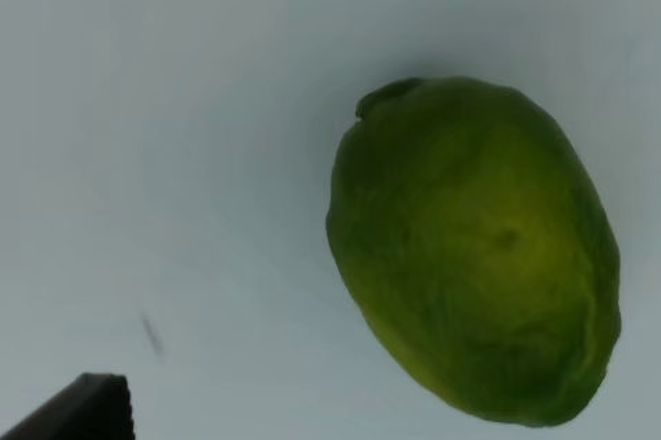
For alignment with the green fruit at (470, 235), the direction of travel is right.
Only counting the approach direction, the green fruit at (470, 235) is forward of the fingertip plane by 49 mm.
